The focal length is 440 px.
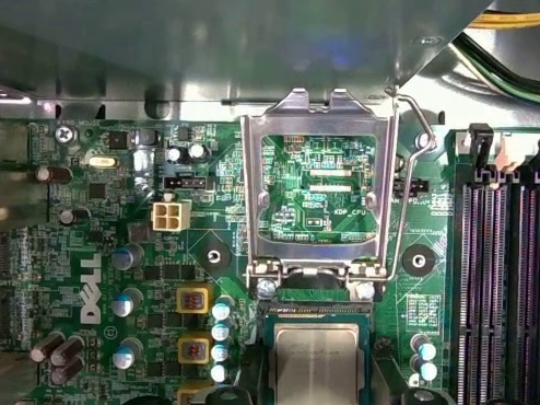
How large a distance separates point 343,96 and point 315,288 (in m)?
0.069

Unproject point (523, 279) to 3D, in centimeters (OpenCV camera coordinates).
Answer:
(8.9, 2.7, 14.9)

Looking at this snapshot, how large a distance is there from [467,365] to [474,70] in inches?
4.12

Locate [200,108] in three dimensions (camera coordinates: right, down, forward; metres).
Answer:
(-0.026, -0.036, 0.165)

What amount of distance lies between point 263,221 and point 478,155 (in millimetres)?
78

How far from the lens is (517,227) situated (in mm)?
149

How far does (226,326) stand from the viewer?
0.508 feet

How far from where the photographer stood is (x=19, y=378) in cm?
15.8

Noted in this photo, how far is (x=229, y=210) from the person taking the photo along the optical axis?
0.525 ft

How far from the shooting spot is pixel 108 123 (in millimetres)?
162

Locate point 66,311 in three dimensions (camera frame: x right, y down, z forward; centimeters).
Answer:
(-7.6, 4.1, 16.6)

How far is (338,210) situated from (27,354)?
12.6 cm

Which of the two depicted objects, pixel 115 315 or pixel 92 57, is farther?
pixel 115 315

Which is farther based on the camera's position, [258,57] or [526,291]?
[526,291]

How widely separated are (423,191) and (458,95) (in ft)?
0.145

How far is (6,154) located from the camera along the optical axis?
152mm

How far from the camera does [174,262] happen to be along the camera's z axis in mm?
163

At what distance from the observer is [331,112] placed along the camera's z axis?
0.427 ft

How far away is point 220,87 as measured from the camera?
141 mm

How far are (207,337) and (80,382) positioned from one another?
5.4cm
